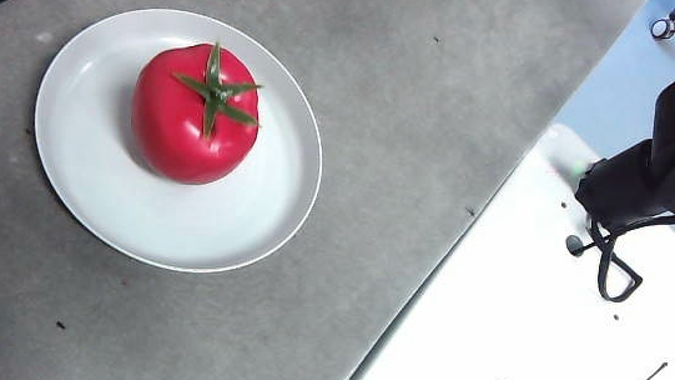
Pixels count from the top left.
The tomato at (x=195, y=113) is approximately seventy-three millimetres in width.
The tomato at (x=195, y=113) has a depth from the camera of three hundred twenty-one millimetres.
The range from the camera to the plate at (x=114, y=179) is three hundred fifty-eight millimetres.
